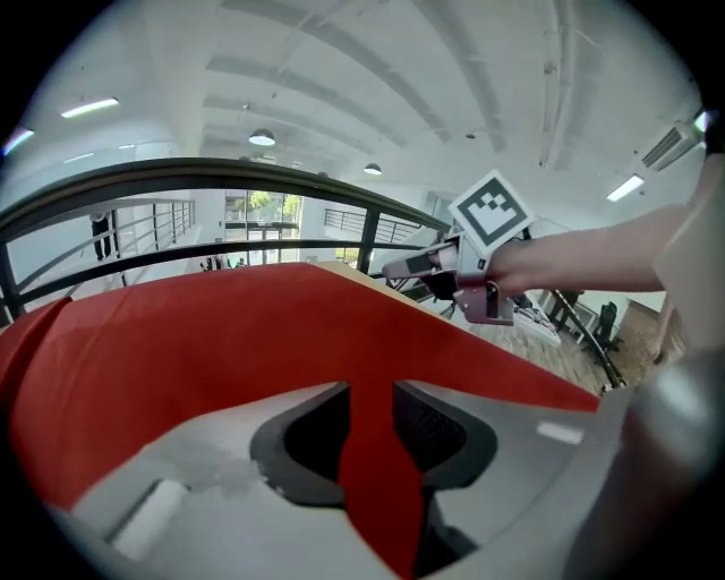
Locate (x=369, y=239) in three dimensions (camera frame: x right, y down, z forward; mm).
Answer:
(7, -278, 805)

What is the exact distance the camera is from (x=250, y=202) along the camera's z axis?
18.913 feet

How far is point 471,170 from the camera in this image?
3.59 meters

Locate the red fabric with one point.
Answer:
(227,327)

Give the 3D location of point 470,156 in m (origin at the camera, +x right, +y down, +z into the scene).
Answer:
(2.757, -3.788, 3.452)

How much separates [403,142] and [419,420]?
6.62m

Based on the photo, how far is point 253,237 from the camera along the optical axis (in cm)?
661.1

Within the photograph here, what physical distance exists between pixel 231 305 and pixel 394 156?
6.68 meters

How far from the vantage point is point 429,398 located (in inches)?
3.02

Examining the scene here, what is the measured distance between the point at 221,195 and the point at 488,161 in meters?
8.89

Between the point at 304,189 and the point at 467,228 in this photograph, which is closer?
the point at 467,228

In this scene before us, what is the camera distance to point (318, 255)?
8.78 m

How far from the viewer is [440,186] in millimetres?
4336

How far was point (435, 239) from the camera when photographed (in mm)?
4597

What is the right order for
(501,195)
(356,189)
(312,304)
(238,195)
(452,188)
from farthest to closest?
(238,195) > (452,188) > (356,189) > (312,304) > (501,195)

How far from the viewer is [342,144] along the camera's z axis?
469.8 cm

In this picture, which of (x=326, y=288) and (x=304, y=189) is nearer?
(x=326, y=288)

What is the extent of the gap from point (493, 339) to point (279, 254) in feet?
28.45
